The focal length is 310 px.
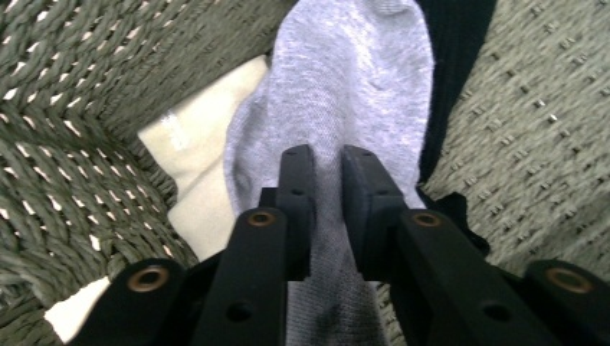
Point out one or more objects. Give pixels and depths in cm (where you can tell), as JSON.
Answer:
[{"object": "grey sock", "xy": [346, 92]}, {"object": "cream sock", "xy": [194, 166], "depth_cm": 15.9}]

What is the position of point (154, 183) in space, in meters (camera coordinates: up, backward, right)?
(-0.006, -0.180, -0.087)

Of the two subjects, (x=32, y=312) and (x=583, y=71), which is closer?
(x=32, y=312)

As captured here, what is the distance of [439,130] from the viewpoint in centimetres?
13.2

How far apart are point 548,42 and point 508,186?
2.83 inches

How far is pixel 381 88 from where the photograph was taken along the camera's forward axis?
12.2cm

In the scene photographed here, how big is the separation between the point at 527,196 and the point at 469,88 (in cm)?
6.2

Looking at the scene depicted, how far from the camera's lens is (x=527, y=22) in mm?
150

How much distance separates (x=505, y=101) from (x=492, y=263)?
3.29 inches

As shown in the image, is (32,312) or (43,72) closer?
(32,312)

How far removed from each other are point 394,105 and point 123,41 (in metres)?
0.131

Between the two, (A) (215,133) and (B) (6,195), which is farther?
(A) (215,133)

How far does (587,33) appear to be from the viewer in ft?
0.483

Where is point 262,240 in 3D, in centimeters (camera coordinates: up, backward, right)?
(-1.4, -6.7, -0.9)

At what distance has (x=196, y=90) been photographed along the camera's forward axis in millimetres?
173

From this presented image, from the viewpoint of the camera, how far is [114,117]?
182 millimetres

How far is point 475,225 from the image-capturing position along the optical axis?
163 mm

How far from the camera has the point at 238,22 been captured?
0.167 metres
